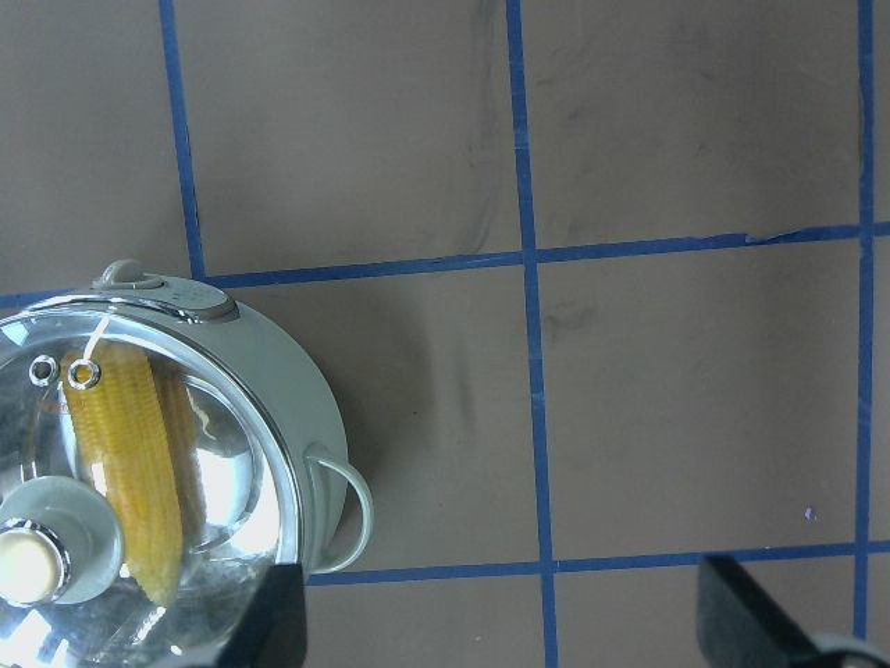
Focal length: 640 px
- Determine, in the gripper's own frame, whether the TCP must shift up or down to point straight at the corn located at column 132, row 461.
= down
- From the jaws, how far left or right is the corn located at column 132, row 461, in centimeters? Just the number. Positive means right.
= -20.9
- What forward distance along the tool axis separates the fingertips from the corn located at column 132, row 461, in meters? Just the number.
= 0.238
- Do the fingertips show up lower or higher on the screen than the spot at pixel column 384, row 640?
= higher
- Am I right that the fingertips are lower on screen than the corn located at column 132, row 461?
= yes
